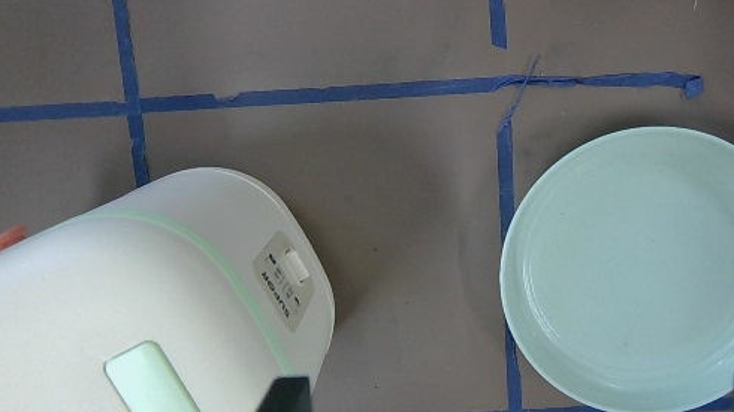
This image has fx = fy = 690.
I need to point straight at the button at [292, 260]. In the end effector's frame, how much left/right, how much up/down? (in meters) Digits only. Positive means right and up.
[-0.114, -0.035]
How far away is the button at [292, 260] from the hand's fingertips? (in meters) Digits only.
0.266
